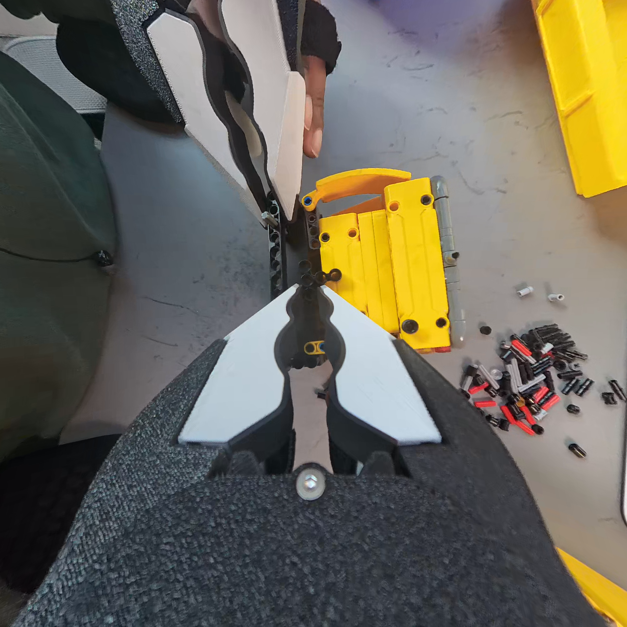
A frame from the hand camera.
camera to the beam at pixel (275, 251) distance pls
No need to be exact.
about 15 centimetres

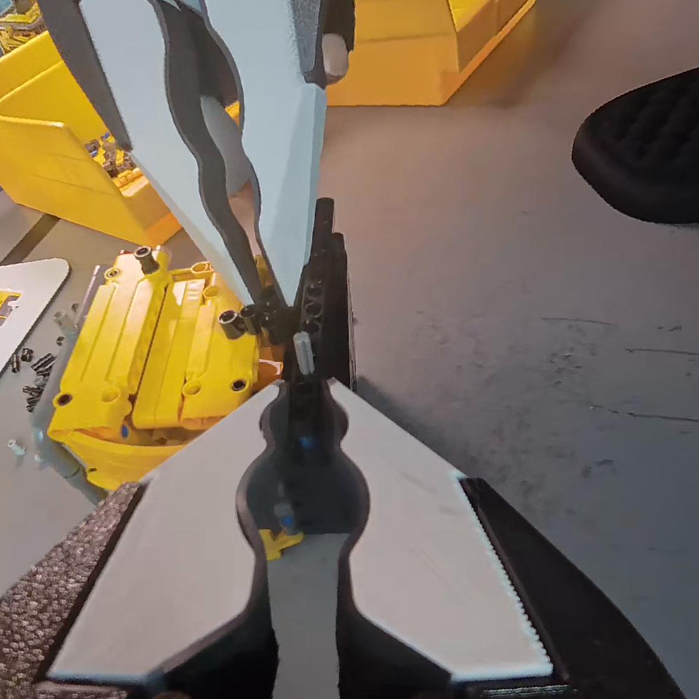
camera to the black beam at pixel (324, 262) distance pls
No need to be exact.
about 19 centimetres

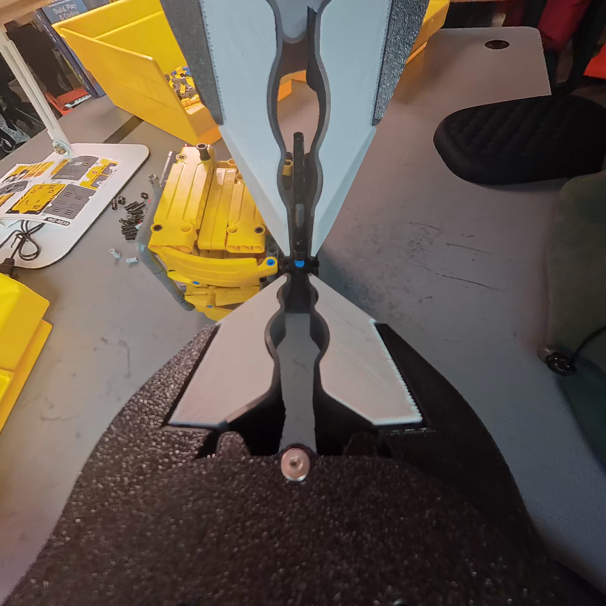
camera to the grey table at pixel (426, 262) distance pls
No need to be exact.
about 23 centimetres

